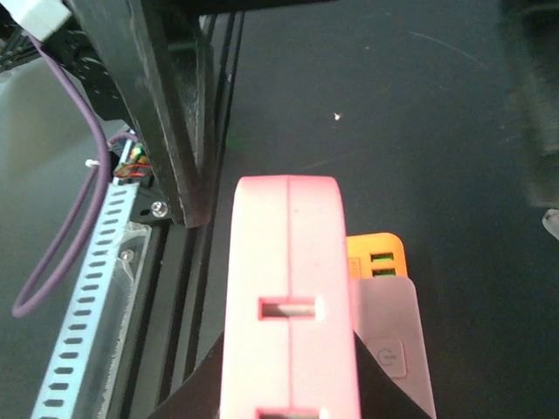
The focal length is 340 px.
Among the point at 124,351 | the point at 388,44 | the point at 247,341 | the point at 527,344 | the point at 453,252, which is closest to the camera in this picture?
the point at 247,341

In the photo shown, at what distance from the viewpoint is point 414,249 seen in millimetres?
221

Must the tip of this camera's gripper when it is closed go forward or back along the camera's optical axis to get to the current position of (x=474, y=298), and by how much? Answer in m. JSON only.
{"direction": "forward", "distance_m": 0.100}

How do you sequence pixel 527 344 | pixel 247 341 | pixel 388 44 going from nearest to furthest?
pixel 247 341 < pixel 527 344 < pixel 388 44

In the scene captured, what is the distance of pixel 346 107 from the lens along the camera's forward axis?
0.995 ft

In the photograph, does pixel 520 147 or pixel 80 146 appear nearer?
pixel 520 147

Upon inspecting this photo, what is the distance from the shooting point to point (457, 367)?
0.182m

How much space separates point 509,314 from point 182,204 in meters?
0.192

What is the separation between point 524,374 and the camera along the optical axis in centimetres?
17.1

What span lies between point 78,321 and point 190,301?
0.109m

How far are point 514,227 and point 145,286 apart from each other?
26.7cm

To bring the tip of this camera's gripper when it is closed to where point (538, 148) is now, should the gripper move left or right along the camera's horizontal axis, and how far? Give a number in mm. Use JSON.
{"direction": "right", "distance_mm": 64}

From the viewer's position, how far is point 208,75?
0.345 feet

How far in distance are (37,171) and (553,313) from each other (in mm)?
523

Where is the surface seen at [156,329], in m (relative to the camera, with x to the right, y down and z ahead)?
(-0.090, 0.090, 0.258)

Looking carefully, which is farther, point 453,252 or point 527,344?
point 453,252

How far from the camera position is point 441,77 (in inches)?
11.14

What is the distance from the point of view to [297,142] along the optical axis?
0.303 m

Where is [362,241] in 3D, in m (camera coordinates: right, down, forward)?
(0.051, 0.018, 0.202)

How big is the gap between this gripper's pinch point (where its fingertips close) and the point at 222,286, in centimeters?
16.9

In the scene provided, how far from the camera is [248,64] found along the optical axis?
389mm

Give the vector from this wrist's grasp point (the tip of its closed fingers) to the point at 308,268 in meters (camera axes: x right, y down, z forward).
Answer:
(0.002, -0.025, -0.044)

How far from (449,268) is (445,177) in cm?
6.7

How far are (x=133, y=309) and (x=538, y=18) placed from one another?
29.0 cm

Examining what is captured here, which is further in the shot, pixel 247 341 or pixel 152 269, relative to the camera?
pixel 152 269

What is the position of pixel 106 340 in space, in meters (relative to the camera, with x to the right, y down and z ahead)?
(-0.133, 0.102, 0.267)

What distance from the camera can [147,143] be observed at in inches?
3.07
